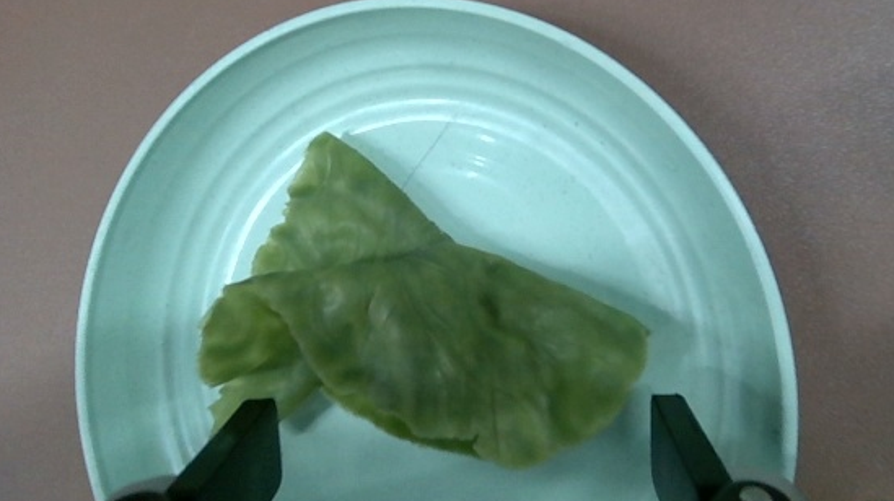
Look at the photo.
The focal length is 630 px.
Q1. In this camera frame, is the wrinkly green lettuce at 466,353 above or below where the gripper is pointing, i.e. should it move up or down?
A1. up

Q2. Verify: TCP axis passes within 5 cm of the mint green plate at 539,153. (yes/no)
A2. no

Q3. Approach-axis distance from fingertips to the mint green plate at 539,153, please. (Unit: centimetres) Digits only.
A3. 1.5

